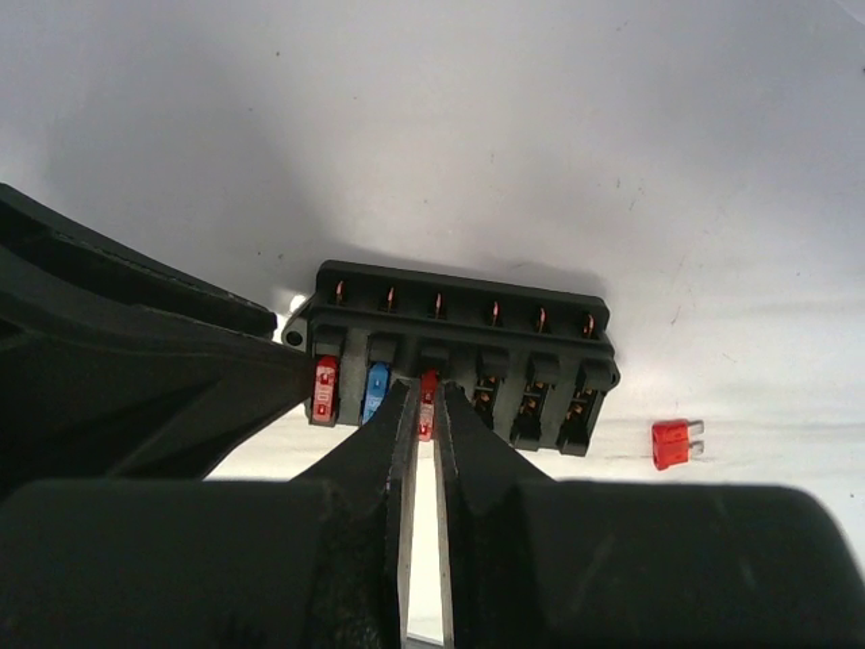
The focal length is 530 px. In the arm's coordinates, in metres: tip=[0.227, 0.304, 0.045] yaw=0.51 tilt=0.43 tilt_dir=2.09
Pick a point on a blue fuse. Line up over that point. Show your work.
Blue fuse: pixel (380, 375)
Going straight down, the gripper lands at: (416, 392)
Error right in the image: about -0.009 m
Error up in the image: about 0.008 m
Image right, in the arm's axes = (cos(yaw), sin(yaw)) = (cos(0.51), sin(0.51)) = (0.873, 0.488)
Image up, in the arm's axes = (-sin(yaw), cos(yaw)) = (-0.488, 0.873)
Move = error right * image right + error up * image up = -0.009 * (0.873, 0.488) + 0.008 * (-0.488, 0.873) = (-0.012, 0.003) m
Goal = tip + move = (0.227, 0.304) + (-0.012, 0.003) = (0.215, 0.307) m
Length of the move = sqrt((-0.012)^2 + 0.003^2) = 0.012 m
Lined up already (within 0.02 m)? 0.012 < 0.02, so yes
